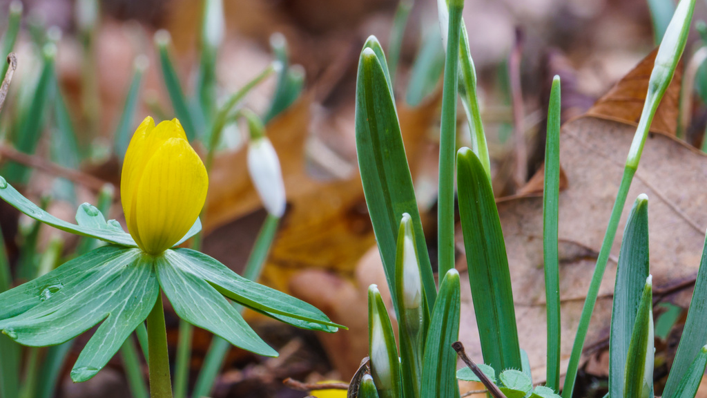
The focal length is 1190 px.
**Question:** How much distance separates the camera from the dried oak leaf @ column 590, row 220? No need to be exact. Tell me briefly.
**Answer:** Looks like 21 centimetres.

